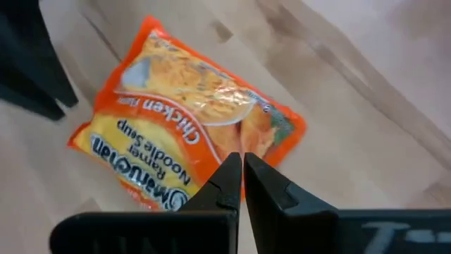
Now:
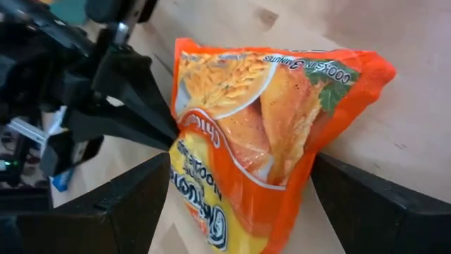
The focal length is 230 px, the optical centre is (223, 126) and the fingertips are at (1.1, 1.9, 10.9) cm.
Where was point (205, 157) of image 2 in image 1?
[173, 149]
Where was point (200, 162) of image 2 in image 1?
[163, 151]
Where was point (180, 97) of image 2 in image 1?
[133, 71]
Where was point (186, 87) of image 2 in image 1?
[149, 67]
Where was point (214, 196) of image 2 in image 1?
[178, 181]
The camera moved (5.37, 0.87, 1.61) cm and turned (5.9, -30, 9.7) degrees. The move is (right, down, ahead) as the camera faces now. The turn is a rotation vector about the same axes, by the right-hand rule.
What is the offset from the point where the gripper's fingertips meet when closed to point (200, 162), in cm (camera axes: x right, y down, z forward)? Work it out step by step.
Match in image 1: (163, 151)
Lens distortion: small
Without the rotation = (163, 151) rotated by (-5.9, 30, -9.7) degrees = (293, 176)
Parallax in x = 293 - 200 = 93 px
Pixels from centre = 293 - 223 = 70 px
Depth = (focal length * move right - pixels from centre * move ahead) / parallax = (230 * 5.37 - 70 * 1.61) / 93 = (1235.1 - 112.7) / 93 = 1122.4 / 93 = 12.1 cm
Right of the camera = (x - centre x) * depth / focal length = (200 - 223) * 12.1 / 230 = -1.2 cm
Down from the camera = (y - centre y) * depth / focal length = (162 - 126) * 12.1 / 230 = 1.9 cm
Offset = (right, down, depth) - fingertips = (-1.2, 1.9, 12.1) - (1.1, 1.9, 10.9) = (-2.3, 0.0, 1.2) cm
Between the fingers? maybe
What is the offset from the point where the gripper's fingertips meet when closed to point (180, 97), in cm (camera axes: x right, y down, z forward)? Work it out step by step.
Match in image 1: (133, 71)
Lens distortion: small
Without the rotation = (133, 71) rotated by (-5.9, 30, -9.7) degrees = (253, 103)
Parallax in x = 253 - 180 = 73 px
Pixels from centre = 253 - 223 = 30 px
Depth = (focal length * move right - pixels from centre * move ahead) / parallax = (230 * 5.37 - 30 * 1.61) / 73 = (1235.1 - 48.3) / 73 = 1186.8 / 73 = 16.3 cm
Right of the camera = (x - centre x) * depth / focal length = (180 - 223) * 16.3 / 230 = -3.0 cm
Down from the camera = (y - centre y) * depth / focal length = (97 - 126) * 16.3 / 230 = -2.1 cm
Offset = (right, down, depth) - fingertips = (-3.0, -2.1, 16.3) - (1.1, 1.9, 10.9) = (-4.1, -4.0, 5.4) cm
Between the fingers? no
